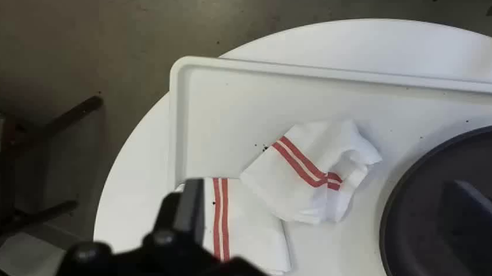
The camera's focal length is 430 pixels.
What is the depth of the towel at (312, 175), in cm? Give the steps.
Actual size ≈ 16.9 cm
Endpoints: (273, 213), (358, 131)
Size in the image = √((358 - 273)² + (213 - 131)²) = 118 px
Distance from the camera = focal length × actual size / size in the image = 430 × 16.9 / 118 = 61.6 cm
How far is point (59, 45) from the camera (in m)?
1.61
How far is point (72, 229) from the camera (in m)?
1.86
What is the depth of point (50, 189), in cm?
180.0
